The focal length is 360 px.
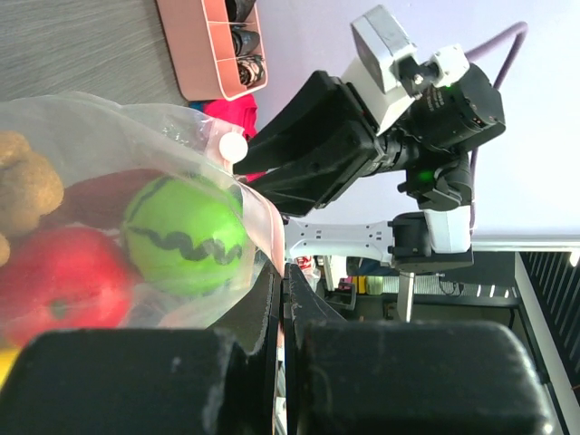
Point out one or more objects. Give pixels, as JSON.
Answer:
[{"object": "green round fruit", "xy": [187, 235]}]

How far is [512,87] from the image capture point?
0.695 metres

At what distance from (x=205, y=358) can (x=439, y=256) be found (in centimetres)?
57.7

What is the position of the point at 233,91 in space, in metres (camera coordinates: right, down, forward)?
(-0.106, -0.234, 0.652)

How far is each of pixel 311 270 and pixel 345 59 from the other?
66.8 cm

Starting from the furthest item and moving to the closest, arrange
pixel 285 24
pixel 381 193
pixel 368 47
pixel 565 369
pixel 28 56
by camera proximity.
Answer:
pixel 565 369 → pixel 381 193 → pixel 285 24 → pixel 28 56 → pixel 368 47

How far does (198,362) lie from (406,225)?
0.593 meters

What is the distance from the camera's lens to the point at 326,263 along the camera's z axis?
1.649 metres

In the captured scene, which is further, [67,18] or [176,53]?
[176,53]

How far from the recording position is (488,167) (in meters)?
0.800

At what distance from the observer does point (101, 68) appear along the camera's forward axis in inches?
17.57

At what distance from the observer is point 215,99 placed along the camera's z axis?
2.058 feet

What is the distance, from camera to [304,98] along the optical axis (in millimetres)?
275

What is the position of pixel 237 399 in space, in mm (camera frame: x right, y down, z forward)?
(-6, 21, 42)

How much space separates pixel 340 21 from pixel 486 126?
21.39 inches

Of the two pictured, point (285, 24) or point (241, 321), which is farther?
point (285, 24)

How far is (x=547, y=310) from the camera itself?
9.489ft

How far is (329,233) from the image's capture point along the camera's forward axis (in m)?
0.622
